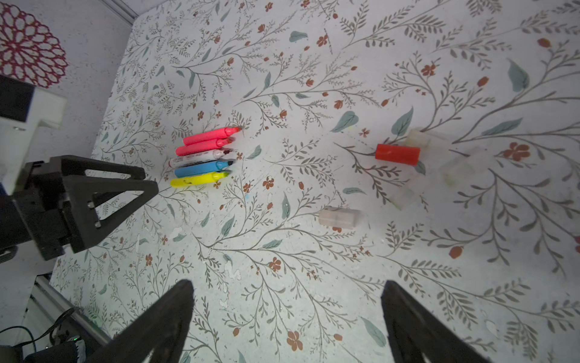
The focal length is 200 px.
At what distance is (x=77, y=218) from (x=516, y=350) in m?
0.38

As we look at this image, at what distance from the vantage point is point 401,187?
201mm

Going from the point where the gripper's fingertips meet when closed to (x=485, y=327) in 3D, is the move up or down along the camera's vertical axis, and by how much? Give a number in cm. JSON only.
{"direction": "down", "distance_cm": 5.9}

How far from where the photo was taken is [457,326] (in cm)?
16.4

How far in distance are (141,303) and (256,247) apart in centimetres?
23.8

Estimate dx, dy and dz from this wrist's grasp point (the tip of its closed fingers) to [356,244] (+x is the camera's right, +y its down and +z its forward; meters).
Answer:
(0.072, 0.016, 0.116)

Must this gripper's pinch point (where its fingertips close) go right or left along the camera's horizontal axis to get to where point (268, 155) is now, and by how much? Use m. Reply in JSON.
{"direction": "left", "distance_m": 0.026}

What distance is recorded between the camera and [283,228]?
0.818 ft

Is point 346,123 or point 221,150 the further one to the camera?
point 221,150

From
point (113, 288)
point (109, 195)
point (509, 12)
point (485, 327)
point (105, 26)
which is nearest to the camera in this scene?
point (485, 327)

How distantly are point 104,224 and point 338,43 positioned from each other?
0.34 m

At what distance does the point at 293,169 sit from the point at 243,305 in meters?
0.17

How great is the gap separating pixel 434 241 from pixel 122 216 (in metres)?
0.32

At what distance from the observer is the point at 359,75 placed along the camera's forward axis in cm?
24.8

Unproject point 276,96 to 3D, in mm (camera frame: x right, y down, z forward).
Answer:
(-17, -110, 300)

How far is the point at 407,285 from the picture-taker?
18.4 centimetres

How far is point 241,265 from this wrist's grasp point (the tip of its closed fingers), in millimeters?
189

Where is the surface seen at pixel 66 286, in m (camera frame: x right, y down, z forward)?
(-0.483, 0.224, 0.441)

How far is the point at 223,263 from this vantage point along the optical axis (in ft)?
0.91

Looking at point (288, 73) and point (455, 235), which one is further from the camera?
point (288, 73)

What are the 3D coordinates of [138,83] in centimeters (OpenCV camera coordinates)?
(-37.2, -21.7, 50.3)

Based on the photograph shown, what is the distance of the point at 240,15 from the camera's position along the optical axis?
14.96 inches

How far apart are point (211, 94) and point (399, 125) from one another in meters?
0.31

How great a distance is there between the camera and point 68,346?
331 millimetres

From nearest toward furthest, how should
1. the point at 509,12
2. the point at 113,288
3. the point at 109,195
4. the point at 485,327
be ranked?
the point at 485,327 → the point at 509,12 → the point at 109,195 → the point at 113,288

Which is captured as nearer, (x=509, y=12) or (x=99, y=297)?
(x=509, y=12)

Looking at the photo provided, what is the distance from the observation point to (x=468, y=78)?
198 mm
